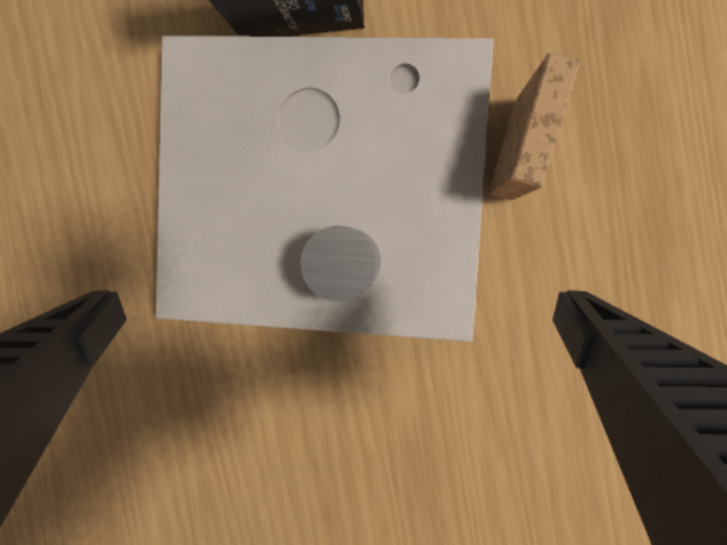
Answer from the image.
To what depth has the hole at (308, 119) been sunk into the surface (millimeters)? 3
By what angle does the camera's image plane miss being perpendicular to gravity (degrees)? 7
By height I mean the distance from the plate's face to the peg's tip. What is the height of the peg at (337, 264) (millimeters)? 26
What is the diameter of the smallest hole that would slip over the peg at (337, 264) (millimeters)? 30
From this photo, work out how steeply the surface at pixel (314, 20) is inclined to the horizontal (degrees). 90
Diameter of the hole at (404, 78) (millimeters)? 13
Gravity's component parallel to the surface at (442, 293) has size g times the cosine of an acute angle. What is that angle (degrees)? 90
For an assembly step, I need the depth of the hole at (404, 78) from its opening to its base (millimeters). 4
